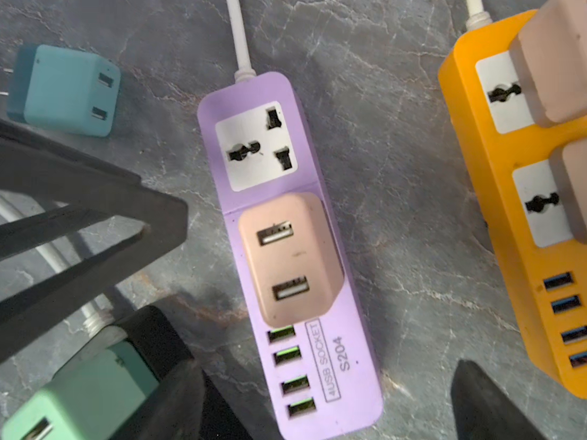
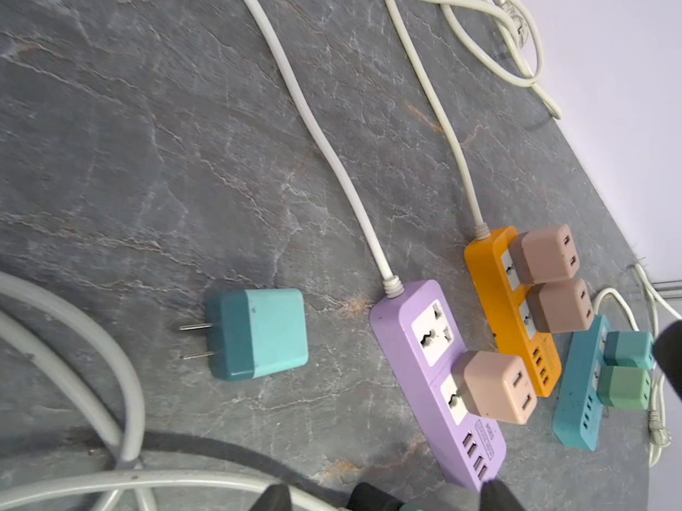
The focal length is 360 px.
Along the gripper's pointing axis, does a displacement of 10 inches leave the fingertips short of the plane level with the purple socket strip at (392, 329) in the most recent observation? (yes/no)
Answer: No.
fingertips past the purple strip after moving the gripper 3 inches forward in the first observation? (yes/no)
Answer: Yes.
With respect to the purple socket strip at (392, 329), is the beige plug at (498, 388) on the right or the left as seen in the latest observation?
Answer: Right.
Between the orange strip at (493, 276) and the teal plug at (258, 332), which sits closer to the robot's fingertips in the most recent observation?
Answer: The teal plug.
